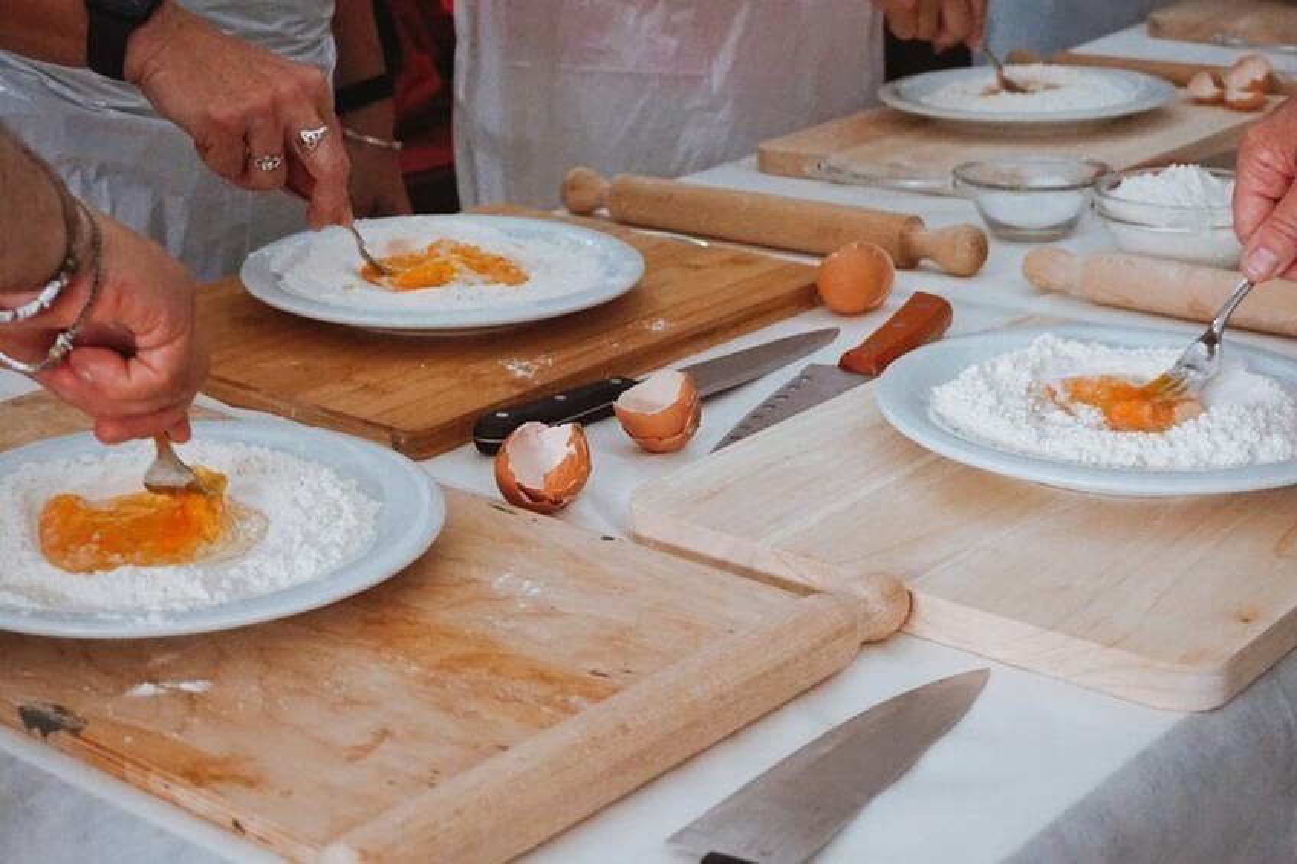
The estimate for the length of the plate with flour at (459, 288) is 0.3 m.
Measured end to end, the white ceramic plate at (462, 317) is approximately 0.3 m.
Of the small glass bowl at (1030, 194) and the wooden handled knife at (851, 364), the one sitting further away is the small glass bowl.
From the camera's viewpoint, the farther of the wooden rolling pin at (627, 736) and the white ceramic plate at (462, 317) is the white ceramic plate.
